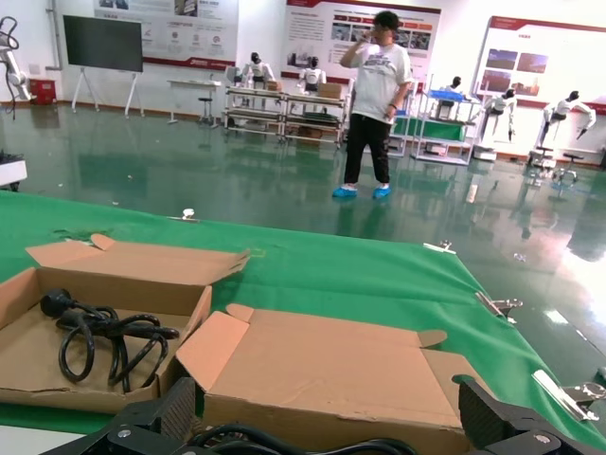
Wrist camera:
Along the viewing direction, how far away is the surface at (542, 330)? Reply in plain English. The surface at (542, 330) sits about 2118 mm away.
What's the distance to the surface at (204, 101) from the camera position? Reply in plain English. The surface at (204, 101) sits about 6630 mm away.
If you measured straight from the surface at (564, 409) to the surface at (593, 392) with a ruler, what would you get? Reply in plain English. The distance is about 69 mm.
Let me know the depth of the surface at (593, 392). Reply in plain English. It's roughly 455 mm from the lens.
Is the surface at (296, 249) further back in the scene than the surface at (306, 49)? nope
